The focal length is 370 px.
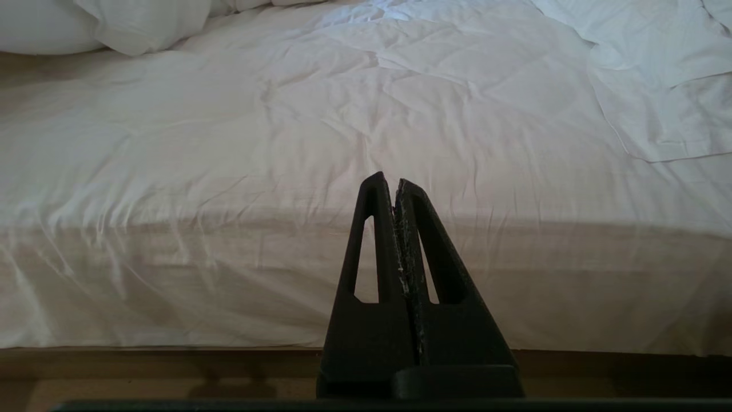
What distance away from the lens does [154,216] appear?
16.59 inches

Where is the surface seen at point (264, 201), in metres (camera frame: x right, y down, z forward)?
(-0.114, -0.007, 0.412)

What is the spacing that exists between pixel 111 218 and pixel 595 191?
54.5 centimetres

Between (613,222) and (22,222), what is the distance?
66.4cm

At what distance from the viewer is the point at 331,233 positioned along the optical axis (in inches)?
16.09

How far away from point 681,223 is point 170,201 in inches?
22.05

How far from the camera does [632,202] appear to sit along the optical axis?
1.293ft

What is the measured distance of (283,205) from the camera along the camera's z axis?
0.41m

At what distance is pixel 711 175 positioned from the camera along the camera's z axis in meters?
0.40

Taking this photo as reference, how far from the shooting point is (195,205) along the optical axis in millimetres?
418

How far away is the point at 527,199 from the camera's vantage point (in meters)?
0.40

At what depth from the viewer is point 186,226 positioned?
42.1 centimetres

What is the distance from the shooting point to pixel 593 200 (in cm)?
39.4

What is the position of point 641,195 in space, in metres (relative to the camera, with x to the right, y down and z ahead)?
(0.297, -0.014, 0.397)

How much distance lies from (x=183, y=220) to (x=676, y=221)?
1.761ft

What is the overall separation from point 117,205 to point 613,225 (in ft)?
1.82

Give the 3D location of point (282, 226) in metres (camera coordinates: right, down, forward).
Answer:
(-0.094, 0.020, 0.412)

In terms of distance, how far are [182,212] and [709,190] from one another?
0.58 meters
